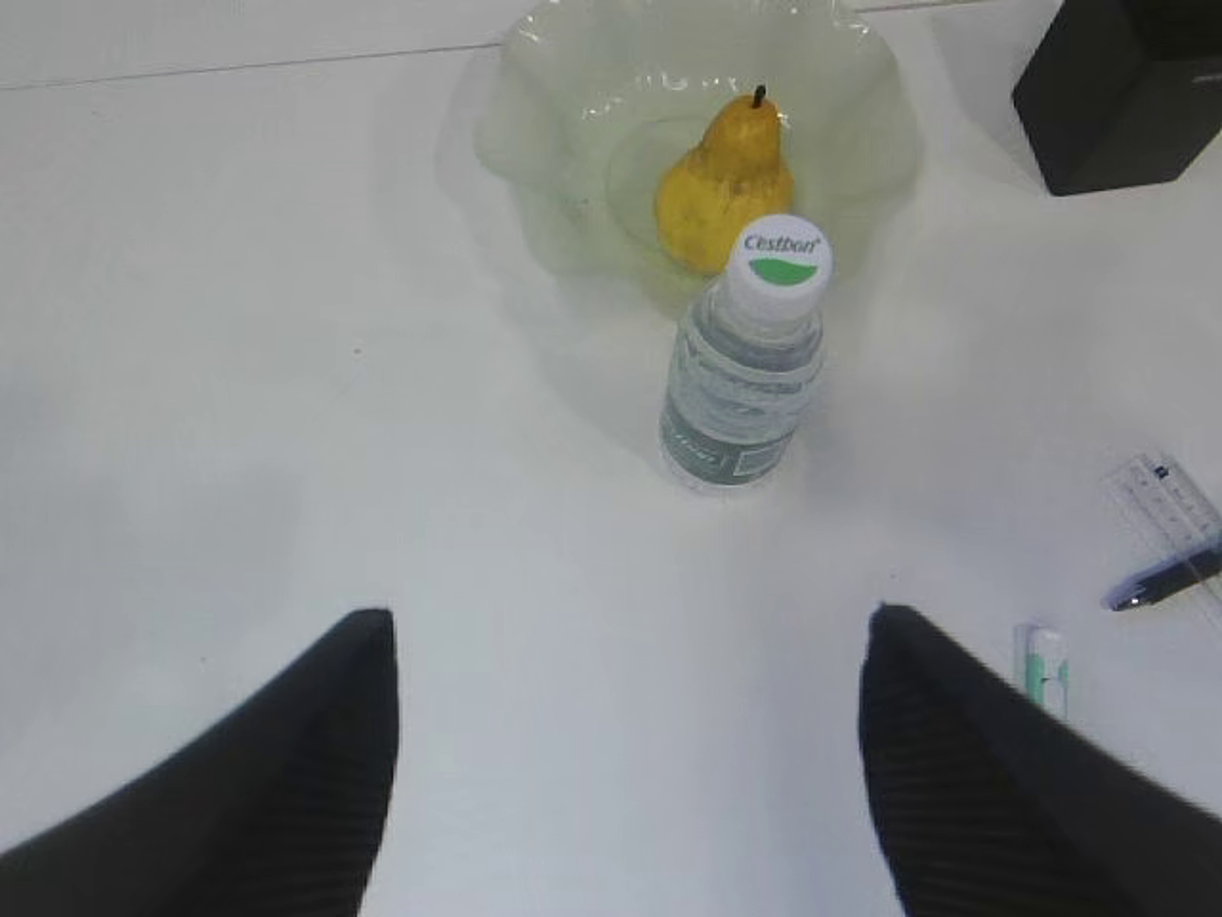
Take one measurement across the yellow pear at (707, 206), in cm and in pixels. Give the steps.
True span ~ 7.6 cm
Opposite edges: (665, 249), (780, 134)
Apparent span = sqrt((780 - 665)**2 + (249 - 134)**2) = 163 px
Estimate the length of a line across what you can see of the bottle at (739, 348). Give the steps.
True span ~ 5.3 cm
Opposite edges: (679, 335), (821, 366)
Apparent span = sqrt((821 - 679)**2 + (366 - 335)**2) = 145 px
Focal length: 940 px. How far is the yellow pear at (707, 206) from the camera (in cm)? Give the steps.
Distance = focal length * true span / apparent span = 940 * 7.6 / 163 = 43.8 cm
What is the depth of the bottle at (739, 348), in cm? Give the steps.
Distance = focal length * true span / apparent span = 940 * 5.3 / 145 = 34.4 cm
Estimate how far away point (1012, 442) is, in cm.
46.0
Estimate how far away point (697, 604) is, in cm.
43.0
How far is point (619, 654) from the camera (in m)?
0.42
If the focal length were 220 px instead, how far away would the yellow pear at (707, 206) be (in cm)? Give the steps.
Distance = focal length * true span / apparent span = 220 * 7.6 / 163 = 10.3 cm
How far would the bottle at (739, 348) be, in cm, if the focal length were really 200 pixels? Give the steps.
Distance = focal length * true span / apparent span = 200 * 5.3 / 145 = 7.3 cm
